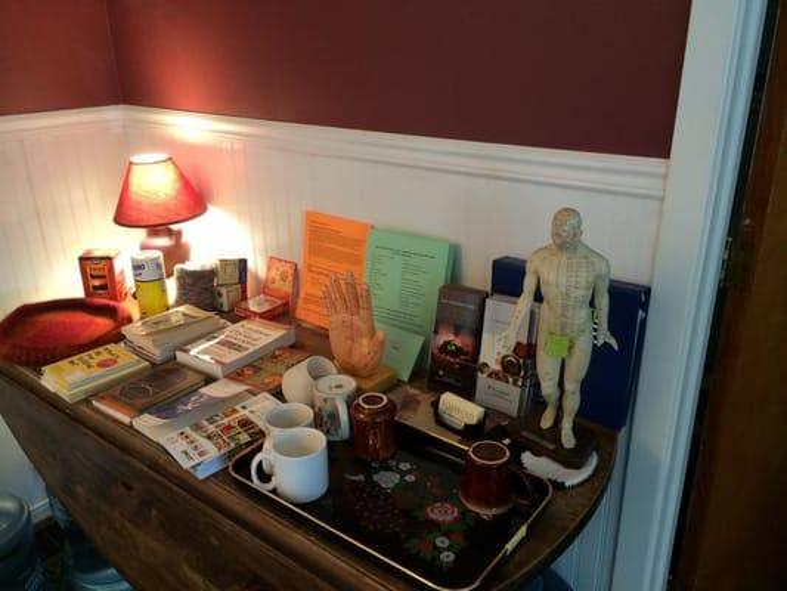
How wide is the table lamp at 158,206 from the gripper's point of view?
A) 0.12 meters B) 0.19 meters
B) 0.19 meters
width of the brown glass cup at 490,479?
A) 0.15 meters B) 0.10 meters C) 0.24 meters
B) 0.10 meters
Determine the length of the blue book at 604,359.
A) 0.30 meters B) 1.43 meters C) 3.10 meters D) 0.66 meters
A) 0.30 meters
